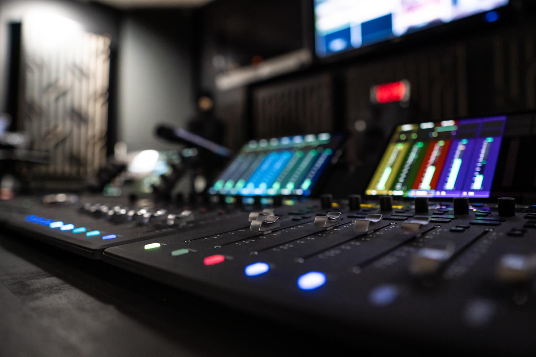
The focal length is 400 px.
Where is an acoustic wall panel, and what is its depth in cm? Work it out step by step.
Pixel: (65, 95)
Endpoints: (57, 16), (73, 177)
Size in pixels = sqrt((73 - 57)^2 + (177 - 16)^2) = 162 px
Actual size: about 108.1 cm
Depth = focal length * actual size / size in pixels = 400 * 108.1 / 162 = 266.9 cm
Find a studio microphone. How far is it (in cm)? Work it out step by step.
Pixel: (191, 140)
Endpoints: (156, 128), (232, 153)
Size in pixels = sqrt((232 - 156)^2 + (153 - 128)^2) = 80 px
Actual size: about 19.2 cm
Depth = focal length * actual size / size in pixels = 400 * 19.2 / 80 = 96.0 cm
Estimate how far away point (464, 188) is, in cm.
56.6
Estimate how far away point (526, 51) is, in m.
1.002
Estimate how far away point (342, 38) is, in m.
1.145
